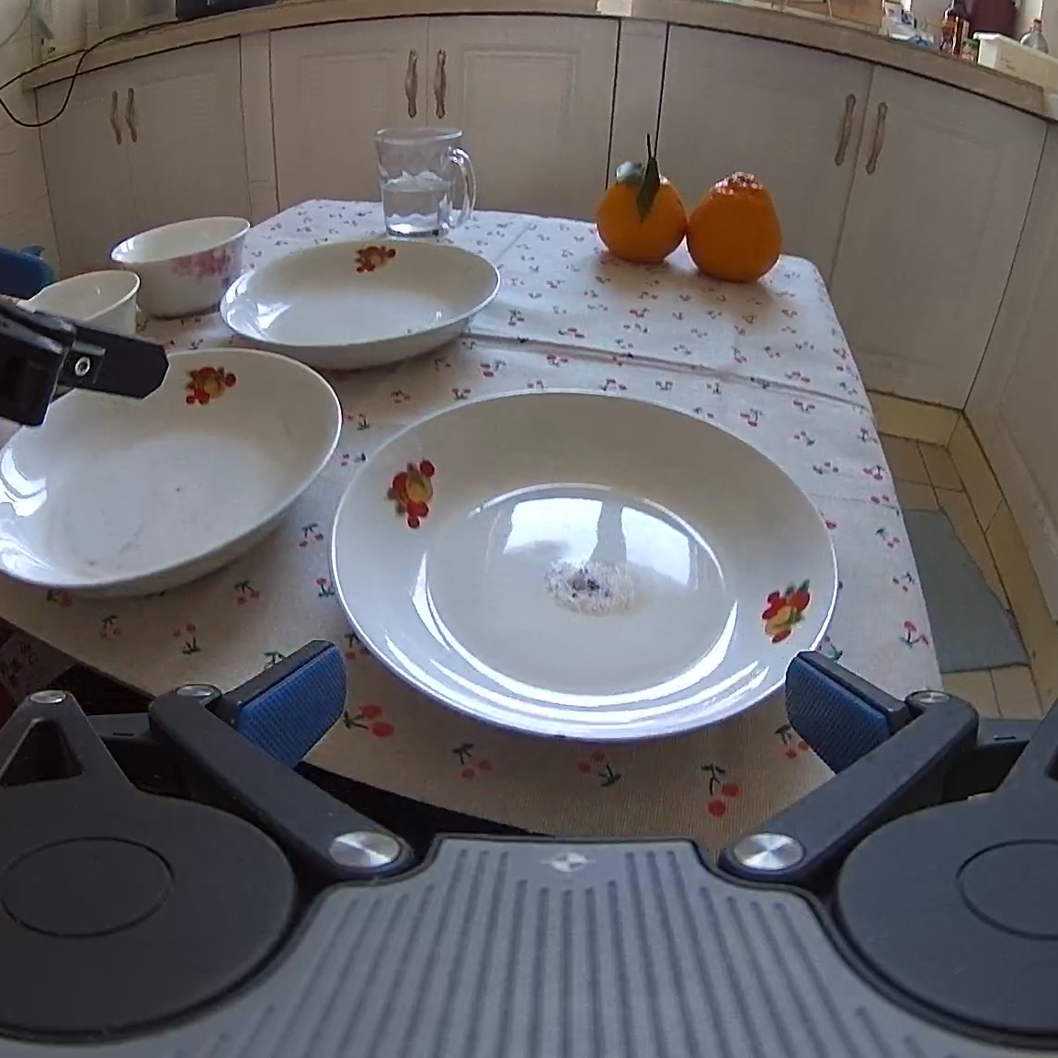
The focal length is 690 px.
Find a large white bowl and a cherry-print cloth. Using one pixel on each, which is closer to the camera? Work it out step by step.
Large white bowl: pixel (573, 566), depth ≈ 26.4 cm
Cherry-print cloth: pixel (756, 358), depth ≈ 43.8 cm
Compare the depths: 26.4 < 43.8
Answer: large white bowl
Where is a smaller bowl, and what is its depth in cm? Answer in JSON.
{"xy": [185, 263], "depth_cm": 39.6}
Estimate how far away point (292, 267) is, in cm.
44.5
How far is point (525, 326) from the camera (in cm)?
44.6
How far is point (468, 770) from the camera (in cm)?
19.3
